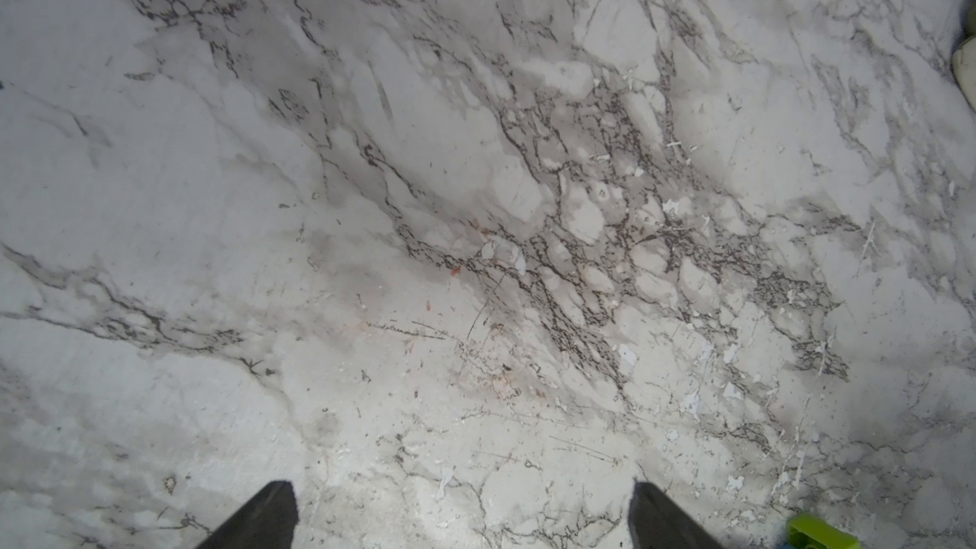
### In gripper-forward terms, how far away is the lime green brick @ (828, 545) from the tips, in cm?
The forward distance from the fingertips along the gripper's pointing direction to the lime green brick @ (828, 545) is 8 cm.

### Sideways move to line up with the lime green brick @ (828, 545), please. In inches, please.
I need to move sideways to line up with the lime green brick @ (828, 545), and the move is 10 in right.

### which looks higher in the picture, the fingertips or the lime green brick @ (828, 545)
In the picture, the fingertips appear higher than the lime green brick @ (828, 545).

